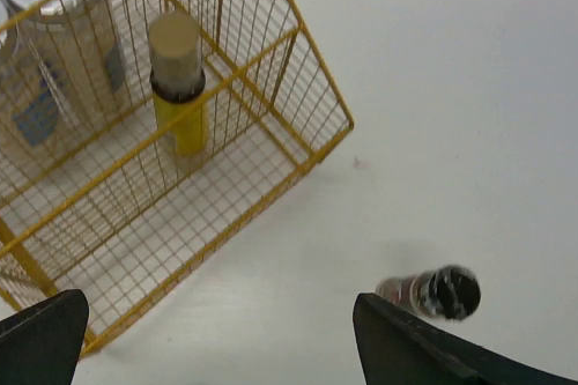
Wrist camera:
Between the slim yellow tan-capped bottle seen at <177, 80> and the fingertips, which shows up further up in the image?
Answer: In the image, the slim yellow tan-capped bottle seen at <177, 80> appears further up.
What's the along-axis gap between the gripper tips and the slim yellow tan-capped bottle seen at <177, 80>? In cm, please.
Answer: The slim yellow tan-capped bottle seen at <177, 80> is 17.0 cm ahead.
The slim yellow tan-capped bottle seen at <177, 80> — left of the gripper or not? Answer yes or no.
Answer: yes
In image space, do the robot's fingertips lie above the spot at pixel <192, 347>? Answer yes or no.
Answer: Yes.
